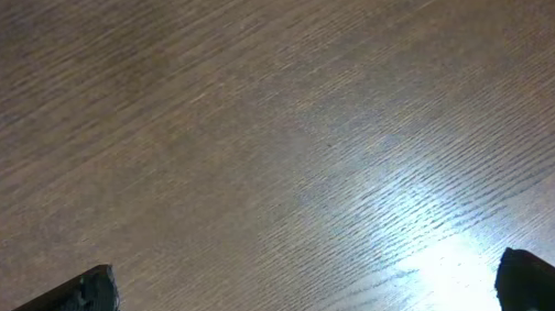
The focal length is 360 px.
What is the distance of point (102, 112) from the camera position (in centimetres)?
17.9

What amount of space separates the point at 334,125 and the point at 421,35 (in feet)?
0.236

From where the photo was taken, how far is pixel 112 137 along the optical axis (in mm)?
182

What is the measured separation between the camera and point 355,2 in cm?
19.0

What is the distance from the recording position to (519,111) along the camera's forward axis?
8.68 inches

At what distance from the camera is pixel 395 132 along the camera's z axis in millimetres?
209

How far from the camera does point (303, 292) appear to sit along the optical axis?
0.218 metres

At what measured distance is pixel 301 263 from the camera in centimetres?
21.4

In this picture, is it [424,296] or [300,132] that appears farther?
[424,296]

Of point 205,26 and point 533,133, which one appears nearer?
point 205,26

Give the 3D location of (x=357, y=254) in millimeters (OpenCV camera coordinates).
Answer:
(50, 61, 219)

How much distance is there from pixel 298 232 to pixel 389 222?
2.26 inches

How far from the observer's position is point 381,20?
0.638ft

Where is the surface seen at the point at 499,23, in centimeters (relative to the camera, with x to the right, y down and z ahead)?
(13.3, -7.9, 20.7)

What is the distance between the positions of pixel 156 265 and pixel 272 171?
8.2 cm

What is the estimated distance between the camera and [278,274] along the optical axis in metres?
0.213

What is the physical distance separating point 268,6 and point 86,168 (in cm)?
12.4

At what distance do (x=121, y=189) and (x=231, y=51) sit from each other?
0.092 metres

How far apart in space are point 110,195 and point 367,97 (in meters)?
0.148

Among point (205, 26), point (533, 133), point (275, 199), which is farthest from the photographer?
point (533, 133)

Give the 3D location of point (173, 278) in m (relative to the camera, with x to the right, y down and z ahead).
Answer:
(-0.058, 0.069, 0.202)

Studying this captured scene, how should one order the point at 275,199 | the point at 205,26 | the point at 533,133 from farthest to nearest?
the point at 533,133, the point at 275,199, the point at 205,26
